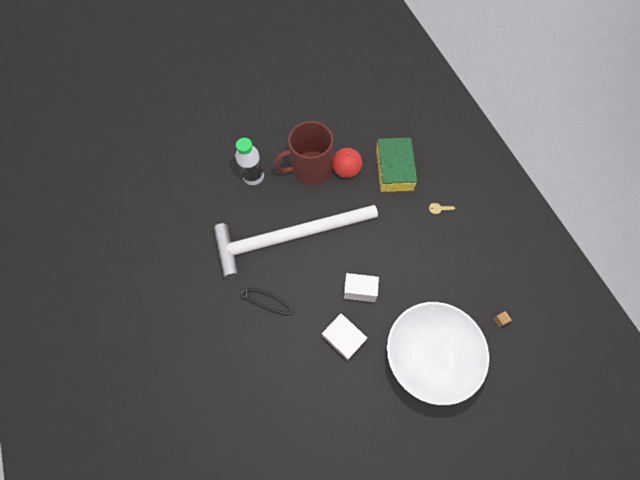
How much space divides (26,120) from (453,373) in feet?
3.583

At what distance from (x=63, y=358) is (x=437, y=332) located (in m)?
0.693

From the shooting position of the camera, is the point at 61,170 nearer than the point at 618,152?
Yes

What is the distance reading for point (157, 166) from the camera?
955 mm

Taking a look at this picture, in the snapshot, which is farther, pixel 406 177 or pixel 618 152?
pixel 618 152

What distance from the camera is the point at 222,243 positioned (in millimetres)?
850

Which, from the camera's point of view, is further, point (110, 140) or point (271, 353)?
point (110, 140)

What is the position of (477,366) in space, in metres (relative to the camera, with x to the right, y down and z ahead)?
(0.271, 0.218, 0.739)

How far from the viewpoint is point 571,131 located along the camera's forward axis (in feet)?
6.686

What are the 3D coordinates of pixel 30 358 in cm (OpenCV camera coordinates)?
(-53.5, 21.9, 79.4)

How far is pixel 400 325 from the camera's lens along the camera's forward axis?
0.769 meters

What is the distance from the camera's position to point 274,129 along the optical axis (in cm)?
98.8

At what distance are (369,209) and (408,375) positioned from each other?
0.328m

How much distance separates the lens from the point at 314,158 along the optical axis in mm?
835

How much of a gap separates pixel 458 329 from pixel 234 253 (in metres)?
0.448

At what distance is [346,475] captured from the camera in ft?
2.330

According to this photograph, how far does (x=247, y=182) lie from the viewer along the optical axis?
3.038 feet
